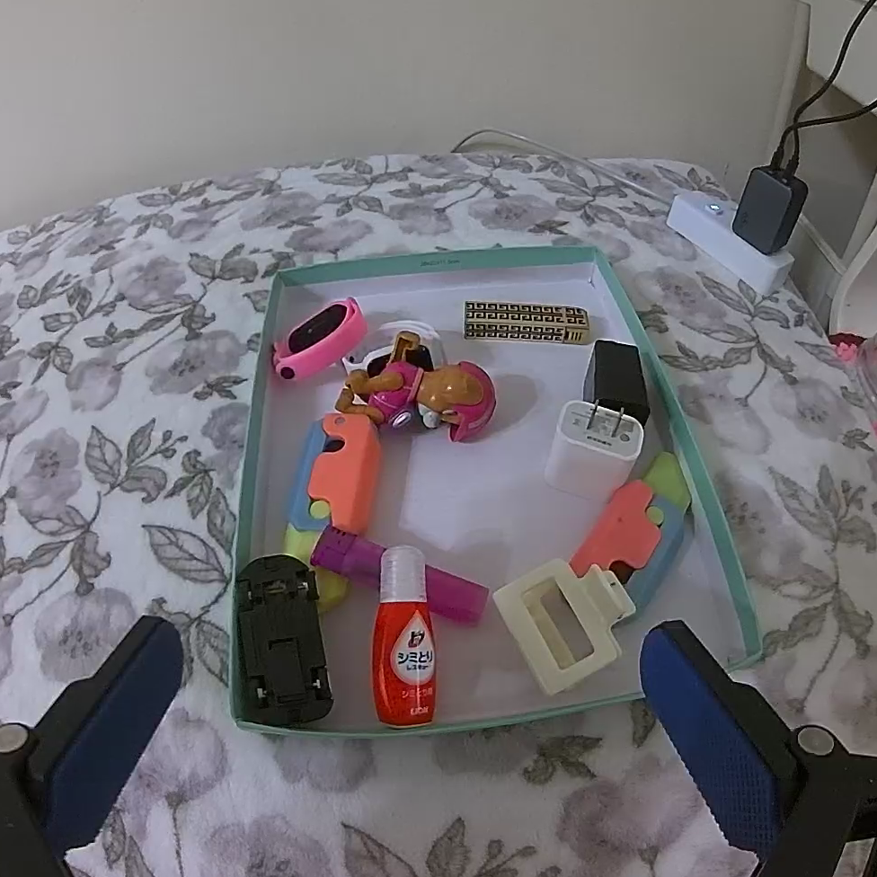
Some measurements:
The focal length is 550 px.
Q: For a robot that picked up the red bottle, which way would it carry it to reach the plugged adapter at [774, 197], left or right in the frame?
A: right
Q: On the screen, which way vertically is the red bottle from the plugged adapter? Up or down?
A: down
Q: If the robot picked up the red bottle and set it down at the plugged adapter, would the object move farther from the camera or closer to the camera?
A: farther
